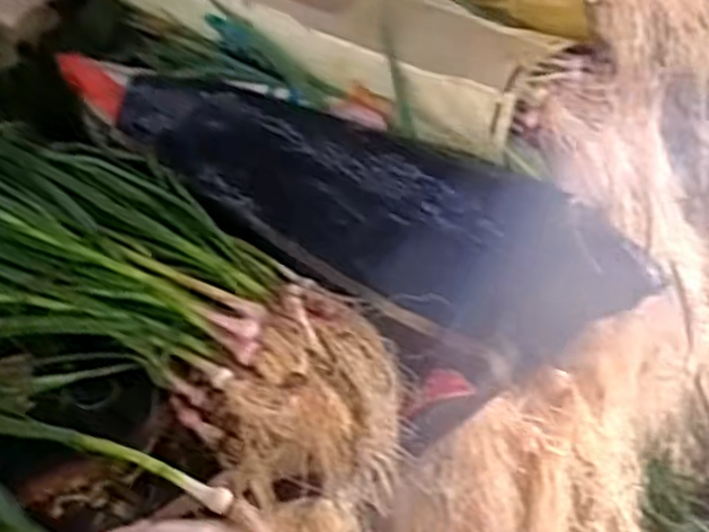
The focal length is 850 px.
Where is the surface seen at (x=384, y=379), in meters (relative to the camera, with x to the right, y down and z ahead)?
(0.021, 0.078, 0.584)

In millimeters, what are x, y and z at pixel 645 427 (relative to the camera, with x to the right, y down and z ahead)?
(306, 171, 905)

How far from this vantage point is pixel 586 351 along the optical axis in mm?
750

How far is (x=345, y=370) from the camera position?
582 millimetres

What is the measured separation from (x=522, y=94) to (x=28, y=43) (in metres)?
0.591

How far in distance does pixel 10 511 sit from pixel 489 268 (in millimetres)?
377

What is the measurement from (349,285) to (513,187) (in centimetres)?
15.4

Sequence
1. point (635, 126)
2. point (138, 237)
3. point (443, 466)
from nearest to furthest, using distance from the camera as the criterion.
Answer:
point (443, 466), point (138, 237), point (635, 126)

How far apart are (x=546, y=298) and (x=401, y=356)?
0.115m

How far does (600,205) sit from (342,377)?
31.1cm

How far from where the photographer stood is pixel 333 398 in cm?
56.0

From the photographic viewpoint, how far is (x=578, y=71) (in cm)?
78.0

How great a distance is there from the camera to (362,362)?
1.943 feet

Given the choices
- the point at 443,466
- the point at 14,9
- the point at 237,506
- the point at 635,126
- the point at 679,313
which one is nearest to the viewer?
the point at 237,506

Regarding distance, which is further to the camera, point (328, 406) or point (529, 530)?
point (529, 530)

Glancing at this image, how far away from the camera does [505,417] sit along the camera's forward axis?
0.681 m

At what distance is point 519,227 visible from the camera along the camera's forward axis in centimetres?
67.3

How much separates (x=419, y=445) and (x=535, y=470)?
0.138 metres

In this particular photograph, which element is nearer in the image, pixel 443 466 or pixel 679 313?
pixel 443 466

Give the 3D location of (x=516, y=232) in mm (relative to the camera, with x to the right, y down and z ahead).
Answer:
(127, -26, 671)

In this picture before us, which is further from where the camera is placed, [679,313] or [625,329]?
[679,313]

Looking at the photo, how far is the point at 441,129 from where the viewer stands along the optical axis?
2.514 feet

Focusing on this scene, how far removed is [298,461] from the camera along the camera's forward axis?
0.541 meters
